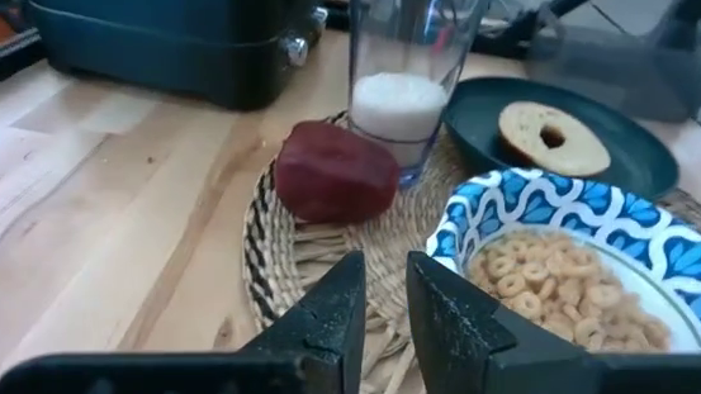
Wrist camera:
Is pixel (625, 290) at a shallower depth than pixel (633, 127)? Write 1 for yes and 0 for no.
1
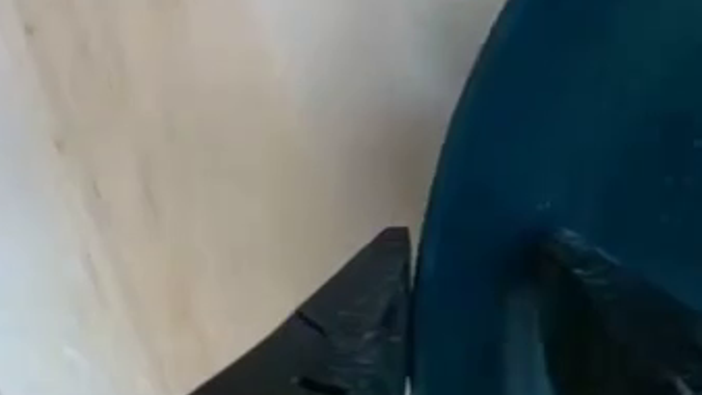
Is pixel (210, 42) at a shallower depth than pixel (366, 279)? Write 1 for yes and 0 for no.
0
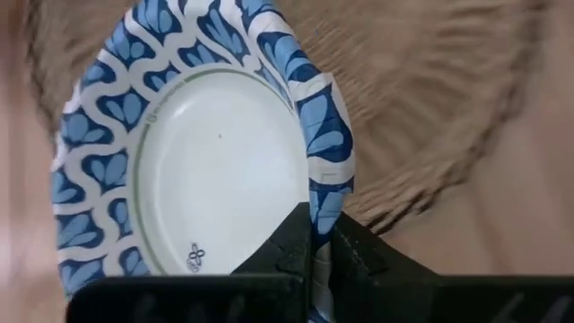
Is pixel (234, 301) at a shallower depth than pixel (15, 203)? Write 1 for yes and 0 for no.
1
